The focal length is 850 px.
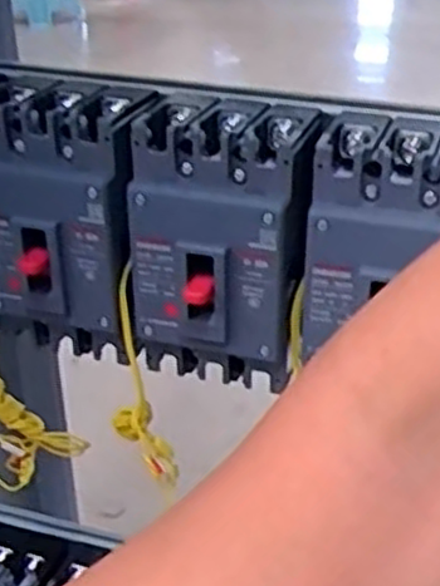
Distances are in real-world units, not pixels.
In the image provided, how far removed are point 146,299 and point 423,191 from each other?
0.460 ft

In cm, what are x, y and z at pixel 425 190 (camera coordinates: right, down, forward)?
(8.6, -4.3, 35.6)

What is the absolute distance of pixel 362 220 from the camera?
1.207 ft

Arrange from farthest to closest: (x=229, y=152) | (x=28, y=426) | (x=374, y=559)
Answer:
(x=28, y=426), (x=229, y=152), (x=374, y=559)

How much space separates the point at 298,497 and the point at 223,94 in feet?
0.835

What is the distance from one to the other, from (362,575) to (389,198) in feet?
0.630

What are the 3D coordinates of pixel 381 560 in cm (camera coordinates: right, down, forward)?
(4.3, 7.1, 22.1)

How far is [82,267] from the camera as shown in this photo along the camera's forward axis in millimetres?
415

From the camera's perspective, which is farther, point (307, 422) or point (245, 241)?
point (245, 241)

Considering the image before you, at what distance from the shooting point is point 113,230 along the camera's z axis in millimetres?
405

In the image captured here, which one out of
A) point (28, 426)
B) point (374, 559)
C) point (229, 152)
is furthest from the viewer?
point (28, 426)

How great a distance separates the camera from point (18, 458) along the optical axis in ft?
1.645

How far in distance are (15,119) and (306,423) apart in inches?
9.36

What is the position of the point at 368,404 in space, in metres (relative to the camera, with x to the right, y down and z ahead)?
(0.041, 0.031, 0.233)

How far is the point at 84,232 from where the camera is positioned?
0.405 m

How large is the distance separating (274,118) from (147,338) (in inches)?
4.84

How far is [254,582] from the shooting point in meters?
0.206

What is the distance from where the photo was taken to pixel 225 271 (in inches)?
15.28

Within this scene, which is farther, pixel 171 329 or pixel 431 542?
pixel 171 329

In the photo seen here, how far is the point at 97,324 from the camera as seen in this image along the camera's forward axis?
1.427ft

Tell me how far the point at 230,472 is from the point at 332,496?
35 mm

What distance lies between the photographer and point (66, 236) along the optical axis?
1.337ft
